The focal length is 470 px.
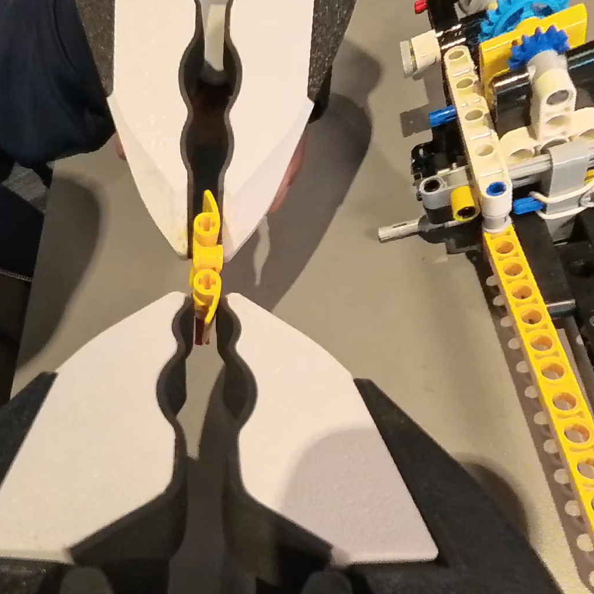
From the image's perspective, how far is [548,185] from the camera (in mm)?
153

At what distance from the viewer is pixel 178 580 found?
0.151 m

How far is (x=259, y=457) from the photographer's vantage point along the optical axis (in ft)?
0.250

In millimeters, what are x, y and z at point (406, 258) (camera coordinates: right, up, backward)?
(39, 14, -191)

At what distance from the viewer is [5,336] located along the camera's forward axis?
0.850 ft

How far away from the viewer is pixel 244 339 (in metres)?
0.106

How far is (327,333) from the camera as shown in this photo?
0.606ft

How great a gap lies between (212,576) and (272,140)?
0.143 meters

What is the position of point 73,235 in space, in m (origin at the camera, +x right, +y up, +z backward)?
(-0.142, 0.039, -0.278)

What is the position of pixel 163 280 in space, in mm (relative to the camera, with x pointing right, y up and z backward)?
(-69, 8, -230)

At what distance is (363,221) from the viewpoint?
207mm

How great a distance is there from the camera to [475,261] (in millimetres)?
182

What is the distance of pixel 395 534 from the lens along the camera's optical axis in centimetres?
6.8

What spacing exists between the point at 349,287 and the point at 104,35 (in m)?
0.122
